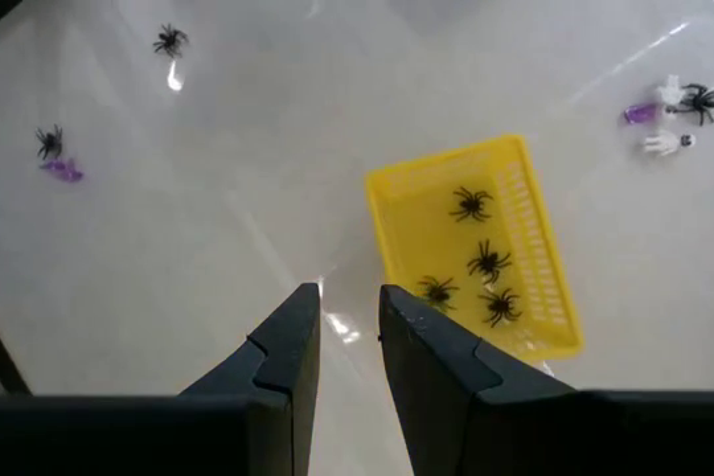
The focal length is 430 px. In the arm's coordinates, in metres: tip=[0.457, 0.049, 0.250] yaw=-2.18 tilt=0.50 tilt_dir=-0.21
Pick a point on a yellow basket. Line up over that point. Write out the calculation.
Yellow basket: pixel (429, 205)
Going straight down, the gripper lands at: (394, 288)
Error right in the picture ≈ 0.029 m
Error up in the picture ≈ 0.067 m
Picture right, in the arm's axes = (cos(yaw), sin(yaw)) = (cos(-2.18), sin(-2.18)) = (-0.572, -0.820)
Picture up, in the arm's axes = (-sin(yaw), cos(yaw)) = (0.820, -0.572)
Move = error right * picture right + error up * picture up = 0.029 * (-0.572, -0.820) + 0.067 * (0.820, -0.572) = (0.038, -0.062) m
Goal = tip + move = (0.457, 0.049) + (0.038, -0.062) = (0.495, -0.013) m
Distance to move = sqrt(0.038^2 + (-0.062)^2) = 0.073 m
Lined up to begin with (within 0.02 m)? 0.073 >= 0.02, so no
